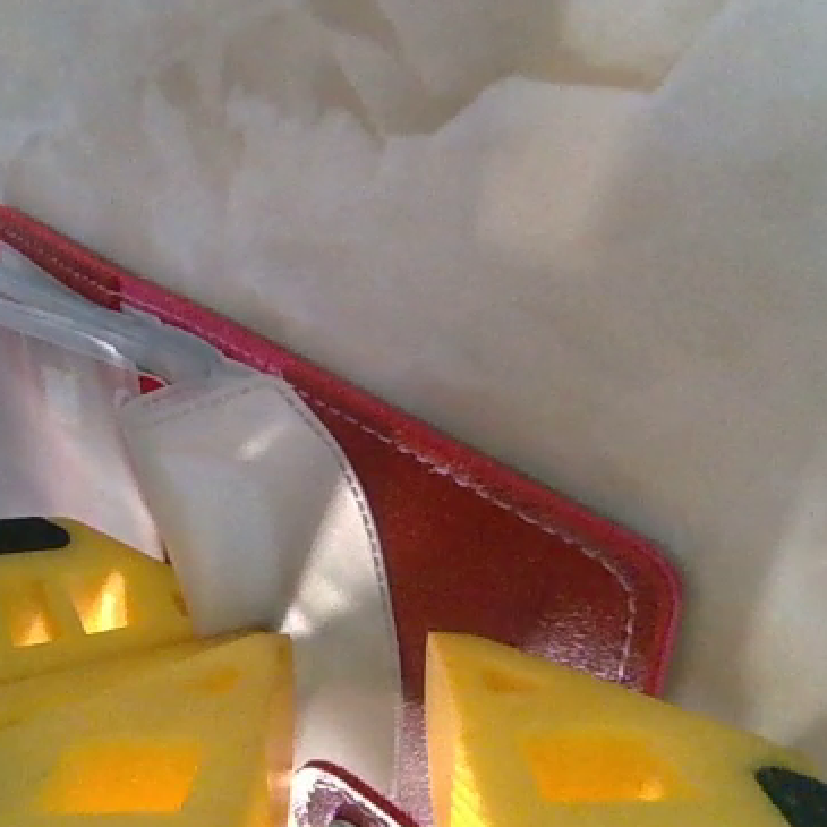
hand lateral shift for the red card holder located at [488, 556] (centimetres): right: 1.5
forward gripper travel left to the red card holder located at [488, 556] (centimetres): 1.3
